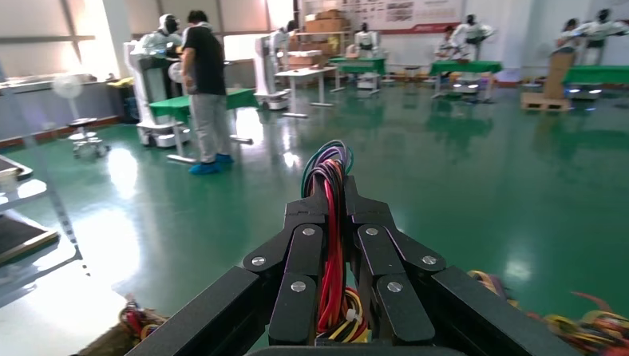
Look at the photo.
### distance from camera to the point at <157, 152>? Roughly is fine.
436 centimeters

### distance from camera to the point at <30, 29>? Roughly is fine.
513 centimeters

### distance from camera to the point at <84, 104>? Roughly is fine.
557 centimeters

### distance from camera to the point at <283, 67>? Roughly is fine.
683 centimeters

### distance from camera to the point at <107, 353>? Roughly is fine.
49 centimeters

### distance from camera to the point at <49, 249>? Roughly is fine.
170 centimeters

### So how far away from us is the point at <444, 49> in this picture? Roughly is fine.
747 centimeters

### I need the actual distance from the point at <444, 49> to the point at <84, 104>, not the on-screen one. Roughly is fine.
696 centimeters

